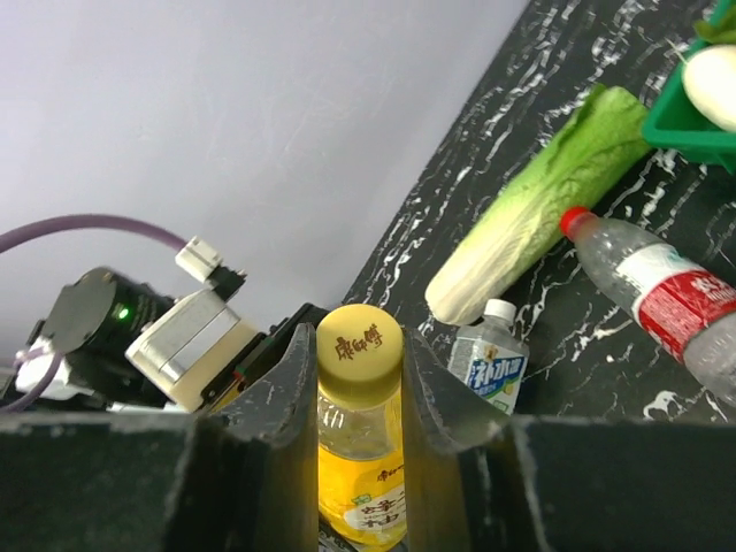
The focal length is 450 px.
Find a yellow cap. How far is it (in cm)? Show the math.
Pixel: (359, 336)
Edge pixels: (359, 304), (359, 408)
Size in the image = 408 − 304 = 104 px
True size ≈ 3.0 cm
Distance = focal length × true size ÷ size in the image = 450 × 3.0 ÷ 104 = 13.0 cm
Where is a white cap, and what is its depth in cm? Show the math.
Pixel: (497, 307)
Edge pixels: (487, 305), (515, 315)
Size in the image = √((515 − 487)² + (315 − 305)²) = 30 px
True size ≈ 3.0 cm
Distance = focal length × true size ÷ size in the image = 450 × 3.0 ÷ 30 = 45.0 cm
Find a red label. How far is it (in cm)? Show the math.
Pixel: (691, 299)
Edge pixels: (663, 281), (706, 327)
Size in the image = √((706 − 663)² + (327 − 281)²) = 63 px
True size ≈ 4.3 cm
Distance = focal length × true size ÷ size in the image = 450 × 4.3 ÷ 63 = 30.7 cm
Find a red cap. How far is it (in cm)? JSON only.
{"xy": [573, 213], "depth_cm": 43.7}
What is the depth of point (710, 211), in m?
0.38
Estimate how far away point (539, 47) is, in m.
0.66
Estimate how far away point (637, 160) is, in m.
0.45
